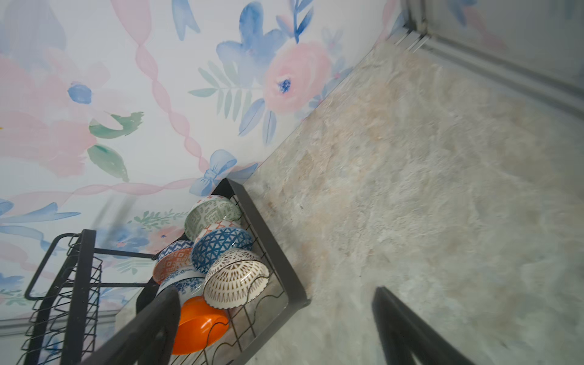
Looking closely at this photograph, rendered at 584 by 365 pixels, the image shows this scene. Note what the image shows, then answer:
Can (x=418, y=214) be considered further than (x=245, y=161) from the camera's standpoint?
No

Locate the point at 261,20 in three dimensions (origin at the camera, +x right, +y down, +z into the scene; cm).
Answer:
(-2.3, -24.1, 32.3)

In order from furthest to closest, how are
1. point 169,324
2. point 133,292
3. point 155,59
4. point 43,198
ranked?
point 133,292 > point 43,198 > point 155,59 > point 169,324

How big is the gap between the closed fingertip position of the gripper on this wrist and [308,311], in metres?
0.277

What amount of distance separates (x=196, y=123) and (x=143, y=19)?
0.524ft

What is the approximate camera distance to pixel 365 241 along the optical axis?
1.007 feet

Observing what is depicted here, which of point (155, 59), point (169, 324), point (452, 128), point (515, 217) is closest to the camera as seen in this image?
point (169, 324)

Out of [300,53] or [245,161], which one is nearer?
[300,53]

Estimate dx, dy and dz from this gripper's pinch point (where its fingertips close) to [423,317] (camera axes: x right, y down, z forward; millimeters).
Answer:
(176, 98, 148)

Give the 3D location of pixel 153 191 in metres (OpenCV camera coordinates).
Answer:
(-0.279, 0.017, 0.468)

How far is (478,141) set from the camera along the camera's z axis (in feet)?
0.860

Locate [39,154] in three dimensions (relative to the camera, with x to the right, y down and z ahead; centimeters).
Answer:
(-39.2, -4.6, 33.9)

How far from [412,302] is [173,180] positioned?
0.479m

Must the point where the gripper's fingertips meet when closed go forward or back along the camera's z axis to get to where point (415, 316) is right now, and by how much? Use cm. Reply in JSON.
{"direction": "back", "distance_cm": 1.9}

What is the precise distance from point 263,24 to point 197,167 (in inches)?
11.62

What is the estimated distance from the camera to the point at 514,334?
200mm

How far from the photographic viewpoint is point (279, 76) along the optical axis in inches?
15.41

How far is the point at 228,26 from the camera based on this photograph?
313 mm

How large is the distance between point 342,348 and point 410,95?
0.374m

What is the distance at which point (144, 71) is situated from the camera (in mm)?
316

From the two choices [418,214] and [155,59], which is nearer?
[418,214]

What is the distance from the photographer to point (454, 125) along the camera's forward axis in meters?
0.283

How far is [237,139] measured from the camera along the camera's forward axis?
0.455m

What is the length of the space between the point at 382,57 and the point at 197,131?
38.1cm

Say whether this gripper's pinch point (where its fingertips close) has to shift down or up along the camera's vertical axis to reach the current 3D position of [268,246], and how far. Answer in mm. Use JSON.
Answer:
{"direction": "down", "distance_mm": 47}

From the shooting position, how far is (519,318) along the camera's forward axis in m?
0.201

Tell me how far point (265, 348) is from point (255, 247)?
0.160m
